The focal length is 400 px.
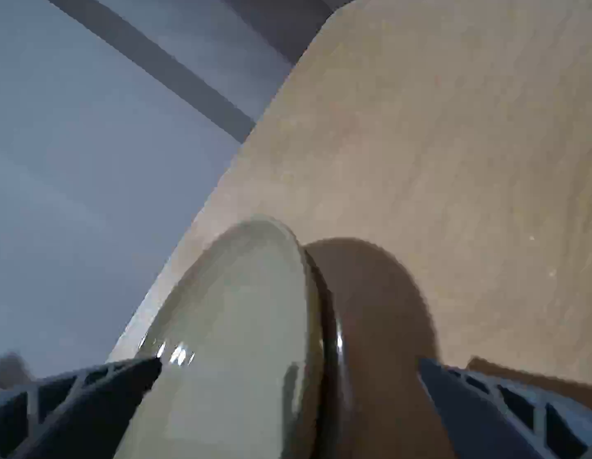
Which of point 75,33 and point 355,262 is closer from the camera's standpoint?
point 355,262

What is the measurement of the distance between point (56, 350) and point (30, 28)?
115.2cm

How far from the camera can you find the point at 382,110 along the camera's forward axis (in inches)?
10.86

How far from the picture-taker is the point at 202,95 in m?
1.59

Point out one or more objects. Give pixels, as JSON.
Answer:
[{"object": "olive-tan plate", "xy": [219, 414]}]

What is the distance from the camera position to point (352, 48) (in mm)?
380

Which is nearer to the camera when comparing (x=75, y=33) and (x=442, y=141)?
(x=442, y=141)

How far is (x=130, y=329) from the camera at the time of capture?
0.44 metres

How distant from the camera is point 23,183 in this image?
52.07 inches

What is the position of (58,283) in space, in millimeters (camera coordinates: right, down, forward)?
(-896, 197, 1424)

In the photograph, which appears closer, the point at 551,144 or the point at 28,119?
the point at 551,144

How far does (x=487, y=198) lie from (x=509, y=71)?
0.08m

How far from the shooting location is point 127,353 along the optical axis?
405 millimetres

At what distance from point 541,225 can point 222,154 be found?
54.90 inches

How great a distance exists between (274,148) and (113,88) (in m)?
1.11

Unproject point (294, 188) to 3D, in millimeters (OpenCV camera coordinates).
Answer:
(-1, -32, 313)

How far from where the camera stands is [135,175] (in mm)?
1335

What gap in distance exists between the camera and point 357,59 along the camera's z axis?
35.6 centimetres
